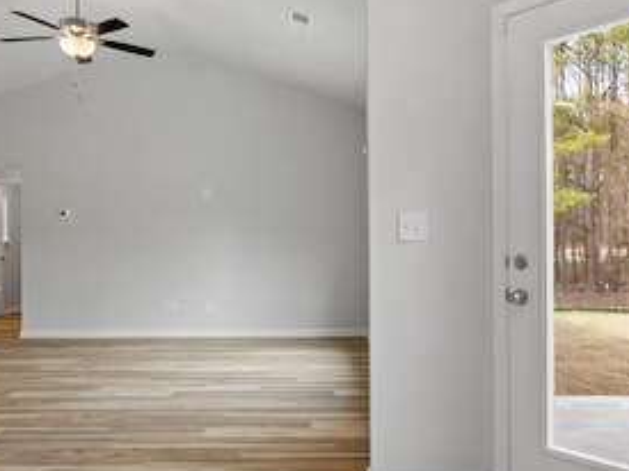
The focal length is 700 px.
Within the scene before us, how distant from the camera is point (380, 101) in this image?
3026 mm

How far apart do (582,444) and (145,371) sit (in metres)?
4.38

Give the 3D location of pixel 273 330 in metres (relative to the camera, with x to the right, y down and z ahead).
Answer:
(-0.49, 1.15, 8.46)

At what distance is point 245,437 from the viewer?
3.98m

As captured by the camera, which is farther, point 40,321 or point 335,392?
point 40,321

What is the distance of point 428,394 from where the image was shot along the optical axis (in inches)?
118

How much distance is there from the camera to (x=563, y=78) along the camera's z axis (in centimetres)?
269

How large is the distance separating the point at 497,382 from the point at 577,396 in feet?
1.14

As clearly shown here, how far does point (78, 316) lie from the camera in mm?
8551

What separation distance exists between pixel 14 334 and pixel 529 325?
7.51 m

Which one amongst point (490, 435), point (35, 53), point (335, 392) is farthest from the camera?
point (35, 53)

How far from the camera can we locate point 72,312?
28.0 feet

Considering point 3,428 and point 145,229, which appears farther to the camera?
point 145,229

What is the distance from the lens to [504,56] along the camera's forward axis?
2.86 metres

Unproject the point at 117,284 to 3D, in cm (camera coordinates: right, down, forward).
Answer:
(-237, 61, 856)

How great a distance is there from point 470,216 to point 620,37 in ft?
2.95

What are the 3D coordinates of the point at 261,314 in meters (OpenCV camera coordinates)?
(-0.62, 0.96, 8.48)

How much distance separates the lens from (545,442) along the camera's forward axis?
2.71 metres

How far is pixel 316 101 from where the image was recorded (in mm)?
8543

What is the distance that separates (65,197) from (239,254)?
87.6 inches

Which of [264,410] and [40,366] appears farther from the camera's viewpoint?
[40,366]

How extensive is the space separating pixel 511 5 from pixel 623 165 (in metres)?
0.81

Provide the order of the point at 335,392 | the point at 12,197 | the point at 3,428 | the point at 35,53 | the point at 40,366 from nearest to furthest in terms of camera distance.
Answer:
the point at 3,428 → the point at 335,392 → the point at 40,366 → the point at 35,53 → the point at 12,197
